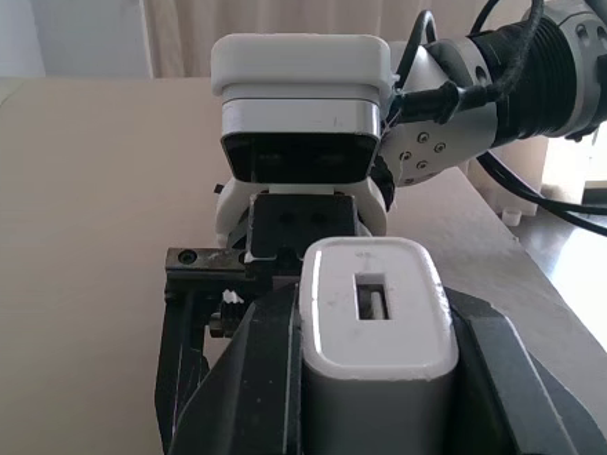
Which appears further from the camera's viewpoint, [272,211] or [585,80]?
[585,80]

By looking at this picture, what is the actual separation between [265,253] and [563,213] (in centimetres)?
20.8

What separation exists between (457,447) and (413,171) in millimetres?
220

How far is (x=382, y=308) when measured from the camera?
8.4 centimetres

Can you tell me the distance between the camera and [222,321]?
0.20 metres

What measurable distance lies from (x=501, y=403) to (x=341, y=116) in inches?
3.84

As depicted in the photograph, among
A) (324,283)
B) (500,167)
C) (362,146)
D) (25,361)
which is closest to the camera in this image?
(324,283)

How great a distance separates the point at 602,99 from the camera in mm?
269

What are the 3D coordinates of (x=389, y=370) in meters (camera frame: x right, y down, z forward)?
(0.011, 0.019, 0.070)

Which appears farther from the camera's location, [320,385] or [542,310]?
[542,310]

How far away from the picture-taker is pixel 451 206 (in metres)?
0.35

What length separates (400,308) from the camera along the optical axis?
3.17 inches

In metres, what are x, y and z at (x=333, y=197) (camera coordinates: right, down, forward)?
(0.011, -0.010, 0.195)

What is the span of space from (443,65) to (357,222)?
4.36 inches

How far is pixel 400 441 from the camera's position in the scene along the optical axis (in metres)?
0.07

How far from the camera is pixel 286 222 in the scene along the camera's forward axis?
19.0cm

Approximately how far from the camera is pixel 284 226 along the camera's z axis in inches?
7.46

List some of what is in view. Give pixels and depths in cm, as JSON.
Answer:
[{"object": "white charger", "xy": [371, 344], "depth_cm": 7.4}]
